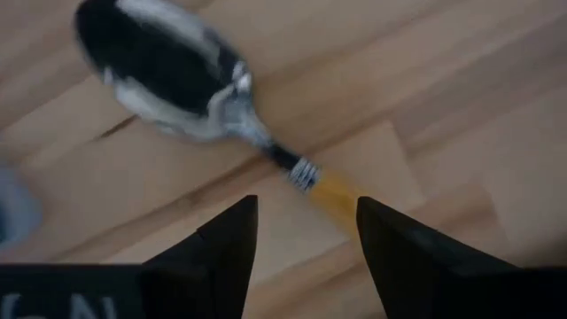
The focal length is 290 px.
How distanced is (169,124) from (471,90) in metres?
0.119

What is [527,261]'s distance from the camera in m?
0.131

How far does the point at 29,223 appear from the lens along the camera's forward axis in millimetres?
121

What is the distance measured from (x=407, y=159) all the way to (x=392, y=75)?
0.035 metres

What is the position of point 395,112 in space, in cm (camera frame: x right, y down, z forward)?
(4.4, -2.0, 11.4)

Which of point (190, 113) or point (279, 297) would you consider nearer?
point (190, 113)

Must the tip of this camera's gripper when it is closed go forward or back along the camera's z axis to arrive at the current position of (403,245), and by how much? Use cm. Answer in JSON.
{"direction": "back", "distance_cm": 3.5}

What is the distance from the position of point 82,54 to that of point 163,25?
35mm

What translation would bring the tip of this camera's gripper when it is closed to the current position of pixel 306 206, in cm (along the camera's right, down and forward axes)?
(-0.1, 0.0, 1.3)

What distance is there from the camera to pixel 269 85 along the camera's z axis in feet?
0.364

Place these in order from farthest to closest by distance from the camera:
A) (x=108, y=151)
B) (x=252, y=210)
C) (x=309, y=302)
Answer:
(x=309, y=302) > (x=108, y=151) > (x=252, y=210)

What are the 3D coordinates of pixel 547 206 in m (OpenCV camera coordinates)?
(0.115, 0.020, 0.125)

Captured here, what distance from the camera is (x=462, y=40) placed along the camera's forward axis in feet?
0.357

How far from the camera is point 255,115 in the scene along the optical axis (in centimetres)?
11.2

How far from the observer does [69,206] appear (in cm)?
12.1

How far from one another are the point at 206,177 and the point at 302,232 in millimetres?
48

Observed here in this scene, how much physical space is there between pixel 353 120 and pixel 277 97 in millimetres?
31

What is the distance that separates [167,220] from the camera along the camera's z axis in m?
0.124

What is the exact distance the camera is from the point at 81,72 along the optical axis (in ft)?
0.355

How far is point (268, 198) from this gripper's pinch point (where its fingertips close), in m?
0.022

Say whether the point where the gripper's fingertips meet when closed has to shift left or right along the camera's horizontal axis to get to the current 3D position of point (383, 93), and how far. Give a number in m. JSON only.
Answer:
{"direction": "right", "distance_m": 0.028}

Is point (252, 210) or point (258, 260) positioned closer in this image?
point (252, 210)

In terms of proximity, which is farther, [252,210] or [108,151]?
[108,151]

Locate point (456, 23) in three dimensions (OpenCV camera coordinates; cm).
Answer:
(6.5, -5.3, 10.7)

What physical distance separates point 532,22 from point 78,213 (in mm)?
198

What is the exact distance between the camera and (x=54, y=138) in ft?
0.374

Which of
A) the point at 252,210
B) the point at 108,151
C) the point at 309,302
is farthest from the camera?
the point at 309,302
